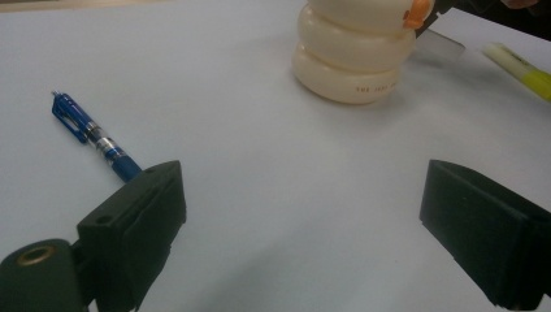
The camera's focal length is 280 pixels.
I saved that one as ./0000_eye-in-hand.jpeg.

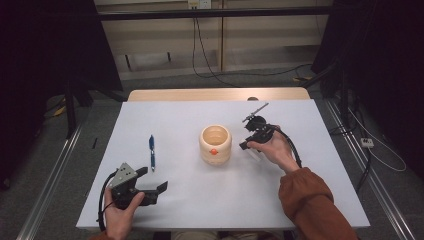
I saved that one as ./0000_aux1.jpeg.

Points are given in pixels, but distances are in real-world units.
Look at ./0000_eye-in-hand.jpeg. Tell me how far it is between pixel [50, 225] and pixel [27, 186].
3.4 centimeters
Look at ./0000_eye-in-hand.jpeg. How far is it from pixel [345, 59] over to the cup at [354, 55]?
0.7 centimeters
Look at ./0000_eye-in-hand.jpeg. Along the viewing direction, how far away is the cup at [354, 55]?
21.6 centimeters
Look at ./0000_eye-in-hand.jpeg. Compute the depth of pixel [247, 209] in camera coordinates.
16.6 centimeters
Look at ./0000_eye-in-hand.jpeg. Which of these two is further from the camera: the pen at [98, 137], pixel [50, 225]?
the pen at [98, 137]
